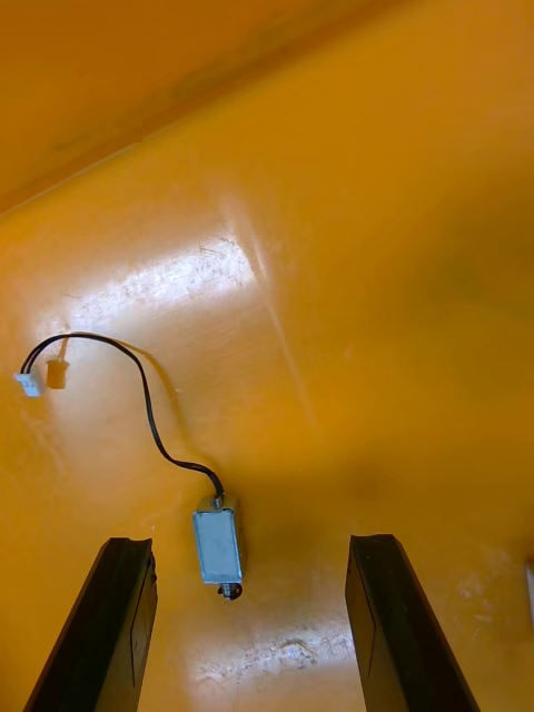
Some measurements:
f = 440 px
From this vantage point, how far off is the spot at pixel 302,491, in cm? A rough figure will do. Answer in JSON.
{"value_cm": 12}
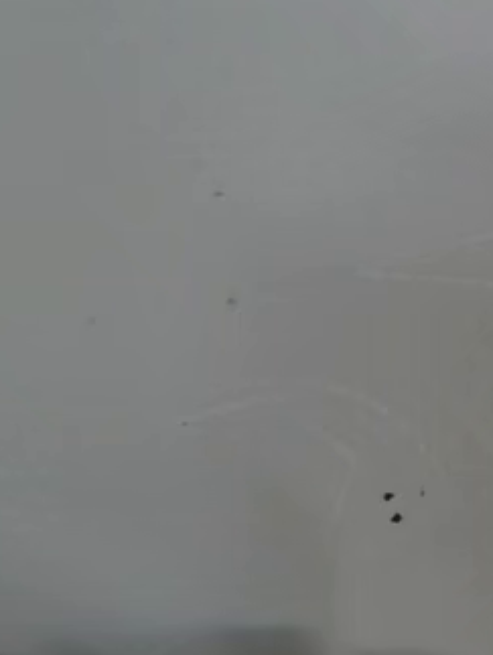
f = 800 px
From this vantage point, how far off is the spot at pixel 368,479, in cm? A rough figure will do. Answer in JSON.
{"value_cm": 11}
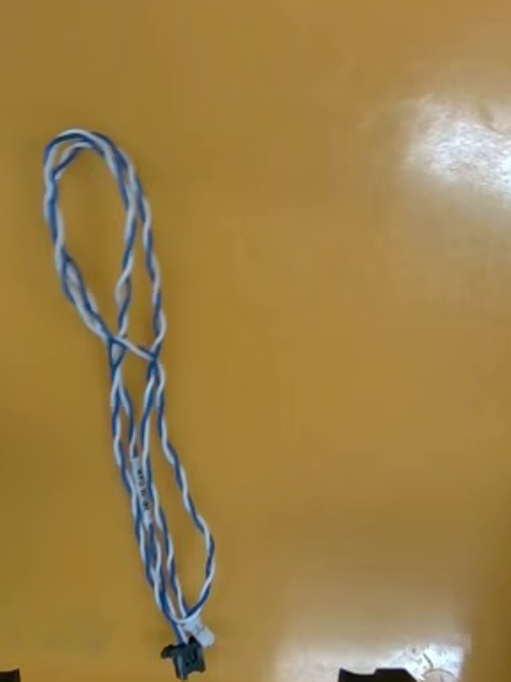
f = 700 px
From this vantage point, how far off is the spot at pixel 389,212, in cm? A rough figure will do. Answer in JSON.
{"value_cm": 18}
